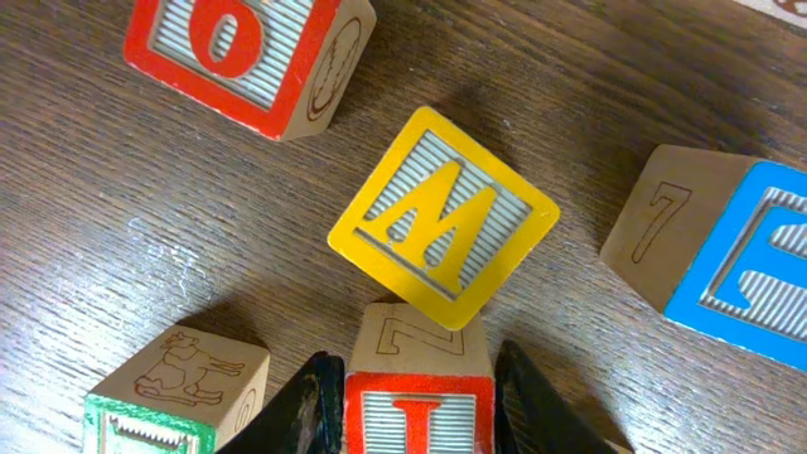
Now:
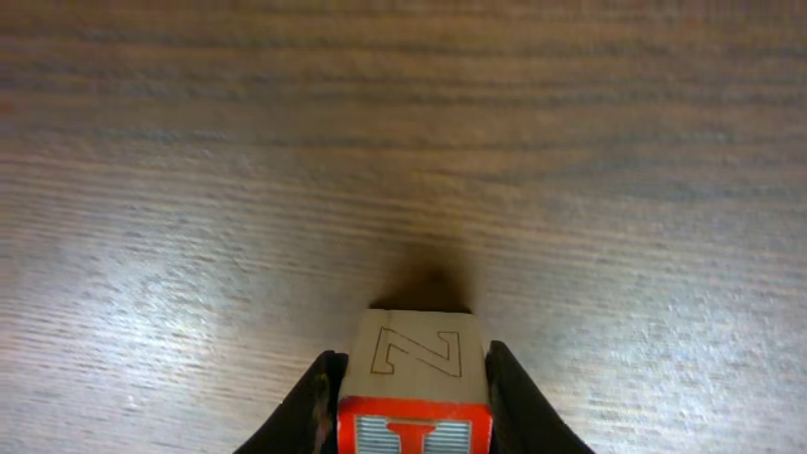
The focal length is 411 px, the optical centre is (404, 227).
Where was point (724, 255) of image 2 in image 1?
out of view
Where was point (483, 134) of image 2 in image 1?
out of view
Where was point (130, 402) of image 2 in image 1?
out of view
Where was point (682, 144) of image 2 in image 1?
out of view
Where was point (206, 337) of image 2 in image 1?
out of view
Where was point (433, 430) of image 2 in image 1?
moved
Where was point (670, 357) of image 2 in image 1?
out of view
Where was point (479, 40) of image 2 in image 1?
out of view
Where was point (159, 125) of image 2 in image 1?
out of view
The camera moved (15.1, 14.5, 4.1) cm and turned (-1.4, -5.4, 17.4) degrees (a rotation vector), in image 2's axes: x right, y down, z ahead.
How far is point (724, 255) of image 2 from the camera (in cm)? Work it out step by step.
Match in image 1: out of view, so can't triangulate
Depth ~ 9.5 cm
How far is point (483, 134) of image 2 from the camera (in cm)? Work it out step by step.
Match in image 1: out of view, so can't triangulate
Depth ~ 9.1 cm
